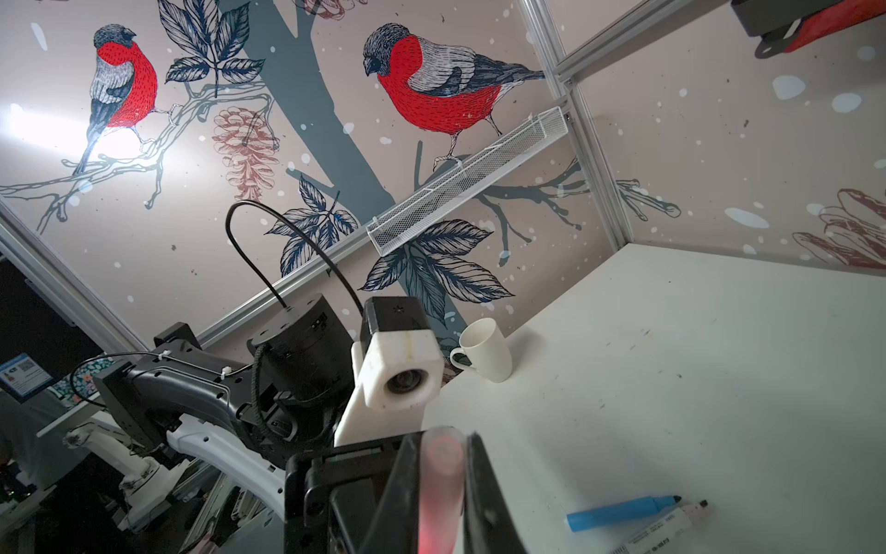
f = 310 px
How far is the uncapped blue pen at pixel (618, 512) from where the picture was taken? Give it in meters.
0.338
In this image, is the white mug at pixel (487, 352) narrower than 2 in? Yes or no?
No
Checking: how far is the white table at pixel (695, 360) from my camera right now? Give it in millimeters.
440
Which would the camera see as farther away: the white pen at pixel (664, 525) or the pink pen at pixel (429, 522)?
white pen
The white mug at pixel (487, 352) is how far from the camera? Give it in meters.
0.584
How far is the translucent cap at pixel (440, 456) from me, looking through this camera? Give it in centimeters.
8.1
